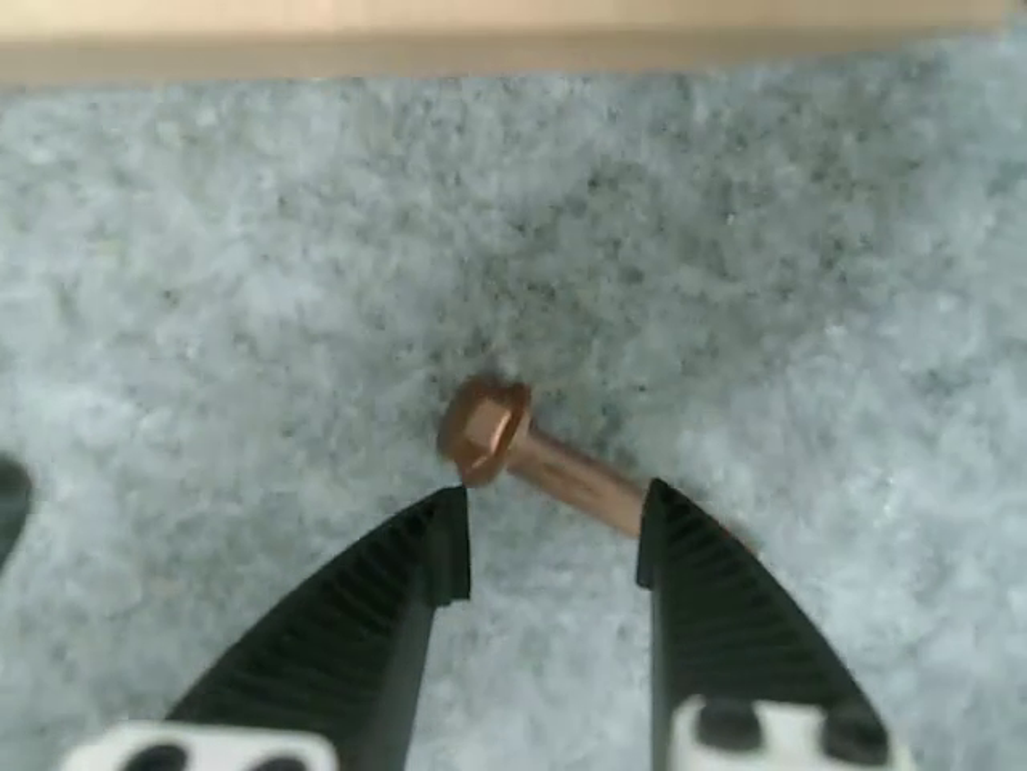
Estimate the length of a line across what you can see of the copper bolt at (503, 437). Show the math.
Actual size ≈ 3.8 cm
Edges: (441, 418), (618, 472)
Size in pixels = √((618 - 441)² + (472 - 418)²) = 185 px
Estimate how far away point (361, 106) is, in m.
0.123
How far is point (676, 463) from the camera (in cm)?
15.2
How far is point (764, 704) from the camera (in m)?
0.077
